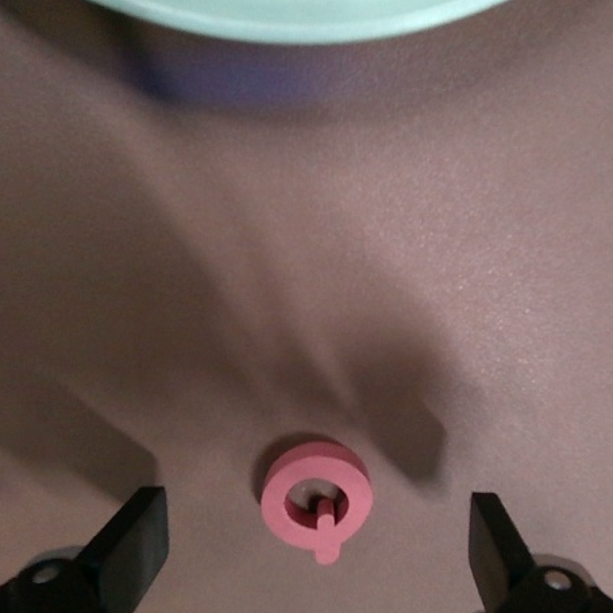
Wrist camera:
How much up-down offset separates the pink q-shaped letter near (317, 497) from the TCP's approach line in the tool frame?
0.4 in up

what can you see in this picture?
there's a pink letter q, part of a pale mint green object at the top edge, and two black gripper fingers on a brownish surface.

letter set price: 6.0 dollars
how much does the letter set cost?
the letter set costs 6.0 dollars.

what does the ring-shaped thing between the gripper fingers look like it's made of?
plastic or painted wood

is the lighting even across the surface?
no, there are soft dark shadows over parts of it, mostly on the left and in the middle.

